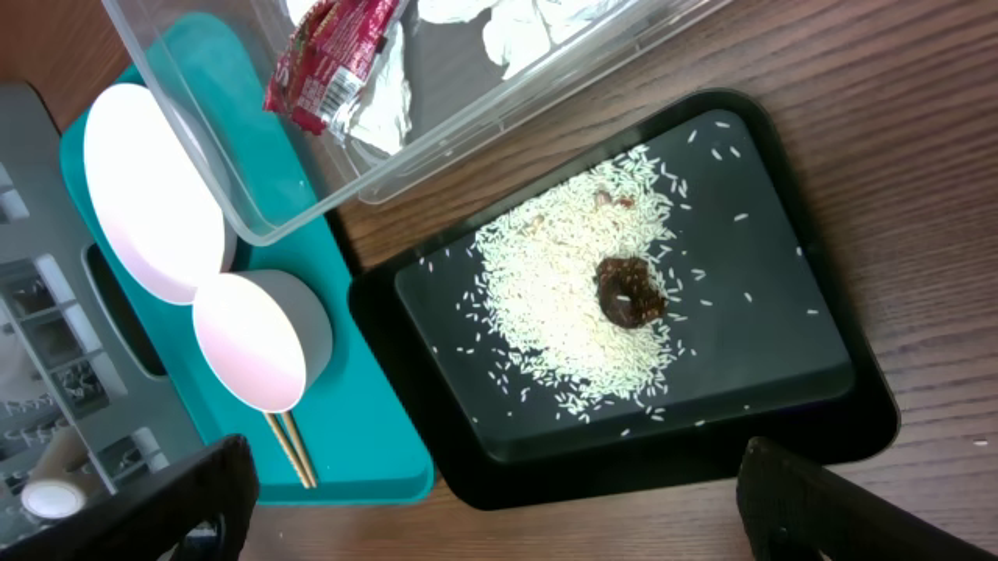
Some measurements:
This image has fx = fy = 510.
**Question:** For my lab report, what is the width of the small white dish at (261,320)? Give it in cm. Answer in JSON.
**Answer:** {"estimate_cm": 11.6}

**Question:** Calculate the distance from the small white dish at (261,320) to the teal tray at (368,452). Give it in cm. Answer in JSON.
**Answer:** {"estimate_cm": 14.9}

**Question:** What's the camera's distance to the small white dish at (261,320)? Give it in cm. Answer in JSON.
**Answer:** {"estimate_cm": 41.1}

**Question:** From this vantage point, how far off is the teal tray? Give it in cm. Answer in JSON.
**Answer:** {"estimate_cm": 45.0}

